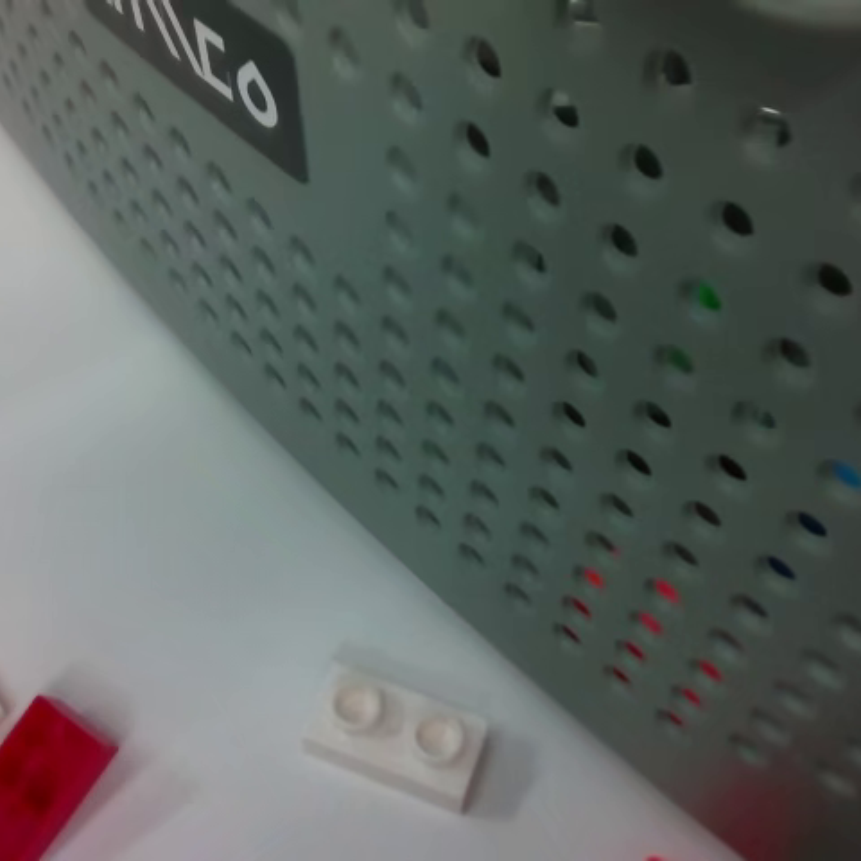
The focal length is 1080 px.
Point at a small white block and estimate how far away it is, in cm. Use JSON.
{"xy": [382, 730], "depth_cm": 20.0}
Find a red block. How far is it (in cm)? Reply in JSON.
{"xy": [51, 761], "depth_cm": 18.6}
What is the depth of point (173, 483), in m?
0.229
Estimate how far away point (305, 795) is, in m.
0.194
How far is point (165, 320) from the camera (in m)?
0.236
